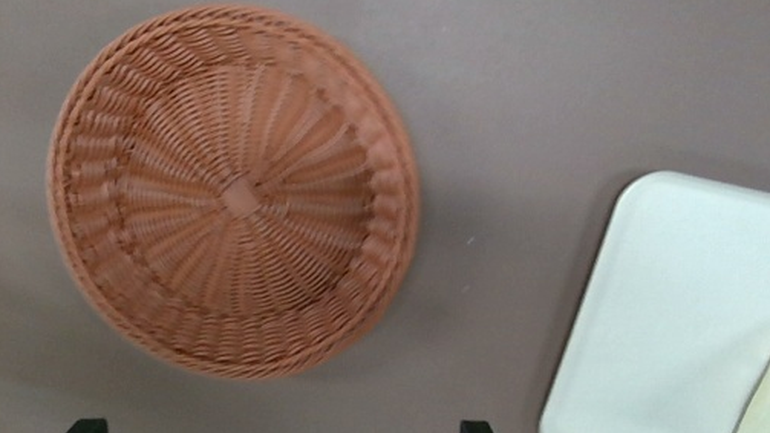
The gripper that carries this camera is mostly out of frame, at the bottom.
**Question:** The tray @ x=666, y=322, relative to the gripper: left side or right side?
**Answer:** Right

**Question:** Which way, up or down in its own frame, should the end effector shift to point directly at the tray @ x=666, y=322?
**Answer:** Down

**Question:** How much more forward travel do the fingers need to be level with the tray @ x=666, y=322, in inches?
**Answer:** About 12.9 in

